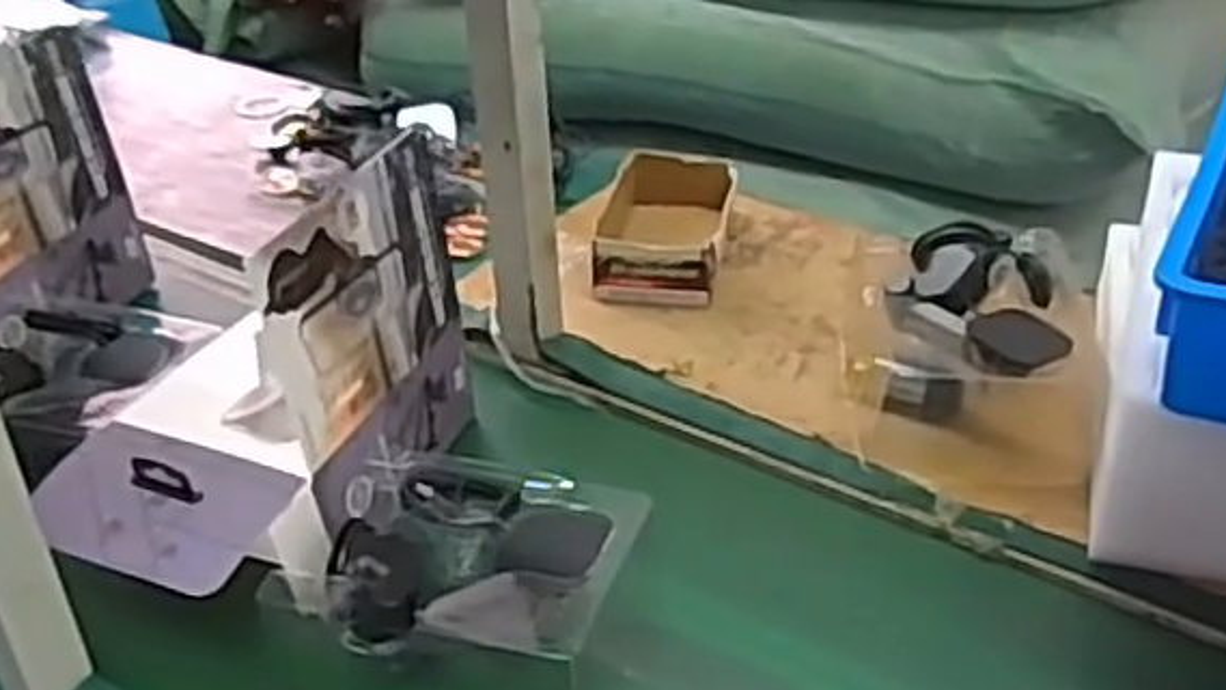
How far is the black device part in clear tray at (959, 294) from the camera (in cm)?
96.4
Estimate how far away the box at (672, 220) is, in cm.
119.4
